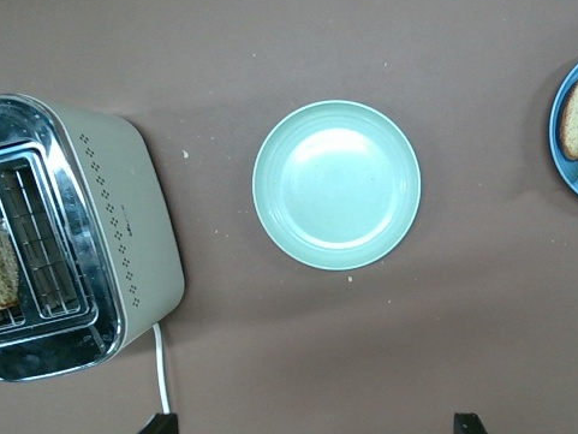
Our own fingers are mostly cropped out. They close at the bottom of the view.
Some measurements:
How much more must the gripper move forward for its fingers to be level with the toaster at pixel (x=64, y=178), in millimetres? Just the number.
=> 237
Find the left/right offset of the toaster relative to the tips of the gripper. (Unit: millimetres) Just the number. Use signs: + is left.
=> 231
